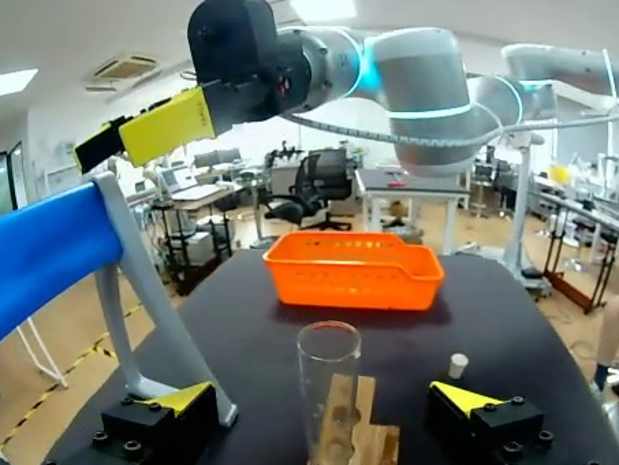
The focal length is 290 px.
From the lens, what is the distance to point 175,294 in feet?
7.091

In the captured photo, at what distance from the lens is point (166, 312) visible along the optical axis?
0.739 ft

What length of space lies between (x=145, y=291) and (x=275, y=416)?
190 mm

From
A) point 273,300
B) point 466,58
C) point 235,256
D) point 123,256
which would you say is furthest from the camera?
point 466,58

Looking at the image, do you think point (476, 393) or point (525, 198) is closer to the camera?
point (476, 393)

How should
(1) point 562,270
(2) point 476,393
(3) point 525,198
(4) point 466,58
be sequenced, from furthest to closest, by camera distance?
(4) point 466,58 → (1) point 562,270 → (3) point 525,198 → (2) point 476,393

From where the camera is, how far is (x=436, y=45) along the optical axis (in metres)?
0.222

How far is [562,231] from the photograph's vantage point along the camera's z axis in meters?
1.860

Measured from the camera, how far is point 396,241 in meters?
0.557

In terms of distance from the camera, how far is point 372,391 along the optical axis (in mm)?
200

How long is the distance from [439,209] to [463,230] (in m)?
0.988

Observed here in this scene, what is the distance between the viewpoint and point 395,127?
0.297m

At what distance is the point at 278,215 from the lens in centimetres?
234.4

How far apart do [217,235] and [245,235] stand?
657 mm

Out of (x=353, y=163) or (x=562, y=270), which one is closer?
(x=562, y=270)

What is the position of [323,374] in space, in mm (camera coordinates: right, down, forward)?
(4, 42, 79)

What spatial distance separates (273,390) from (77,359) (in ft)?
6.435

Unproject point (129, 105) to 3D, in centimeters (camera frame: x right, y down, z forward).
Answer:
(-338.5, -255.7, 437.7)

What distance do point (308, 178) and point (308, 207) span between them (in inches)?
12.57

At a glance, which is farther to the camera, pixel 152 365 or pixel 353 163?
pixel 353 163

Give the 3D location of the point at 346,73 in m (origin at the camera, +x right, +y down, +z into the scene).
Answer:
(0.036, -0.167, 0.268)

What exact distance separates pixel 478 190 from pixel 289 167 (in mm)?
2954

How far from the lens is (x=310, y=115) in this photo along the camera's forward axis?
504.0cm
